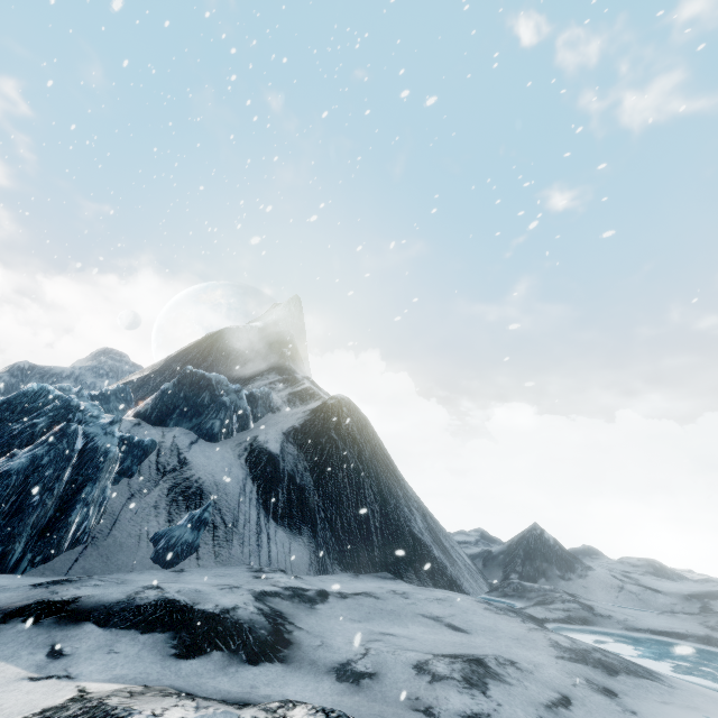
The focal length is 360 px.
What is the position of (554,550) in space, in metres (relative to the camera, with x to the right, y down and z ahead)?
(13.50, 13.19, 24.75)

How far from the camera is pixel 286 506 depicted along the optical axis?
53.5 ft

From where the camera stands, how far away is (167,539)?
477 inches

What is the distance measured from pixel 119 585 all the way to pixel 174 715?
5.59m

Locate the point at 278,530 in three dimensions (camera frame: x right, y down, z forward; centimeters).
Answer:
(-335, 714, 1498)

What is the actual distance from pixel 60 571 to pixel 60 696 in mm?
8333

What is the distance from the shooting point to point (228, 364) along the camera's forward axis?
39.5 meters

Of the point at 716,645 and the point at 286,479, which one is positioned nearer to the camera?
the point at 716,645

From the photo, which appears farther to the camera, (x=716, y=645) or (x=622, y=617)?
(x=622, y=617)

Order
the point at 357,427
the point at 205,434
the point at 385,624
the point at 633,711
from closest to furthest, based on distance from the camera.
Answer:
the point at 633,711 → the point at 385,624 → the point at 205,434 → the point at 357,427

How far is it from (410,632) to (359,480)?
36.5 ft

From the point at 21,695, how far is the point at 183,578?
6875mm

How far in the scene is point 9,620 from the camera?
5527 millimetres

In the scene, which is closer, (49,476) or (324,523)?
(49,476)

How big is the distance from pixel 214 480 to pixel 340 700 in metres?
12.7

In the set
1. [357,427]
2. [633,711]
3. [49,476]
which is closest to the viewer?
[633,711]

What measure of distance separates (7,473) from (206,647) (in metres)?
9.41

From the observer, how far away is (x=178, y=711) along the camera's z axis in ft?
10.8

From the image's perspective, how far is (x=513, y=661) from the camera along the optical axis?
6688 mm

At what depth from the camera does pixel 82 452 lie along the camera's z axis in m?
12.9

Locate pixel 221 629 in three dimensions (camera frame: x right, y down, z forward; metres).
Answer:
(-2.26, 4.46, 5.91)

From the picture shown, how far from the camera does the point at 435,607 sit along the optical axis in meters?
10.4

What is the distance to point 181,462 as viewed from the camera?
53.7 ft
